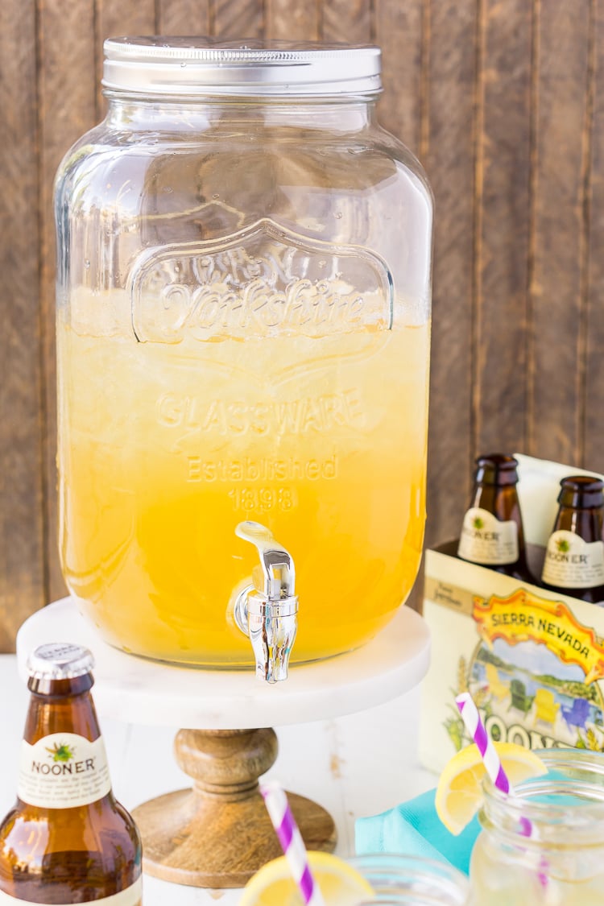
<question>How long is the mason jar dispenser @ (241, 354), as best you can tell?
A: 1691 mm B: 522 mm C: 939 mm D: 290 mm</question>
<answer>D</answer>
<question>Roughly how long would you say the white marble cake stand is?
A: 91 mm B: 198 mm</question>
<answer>B</answer>
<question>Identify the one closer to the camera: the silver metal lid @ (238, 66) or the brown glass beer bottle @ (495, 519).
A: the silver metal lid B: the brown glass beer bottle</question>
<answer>A</answer>
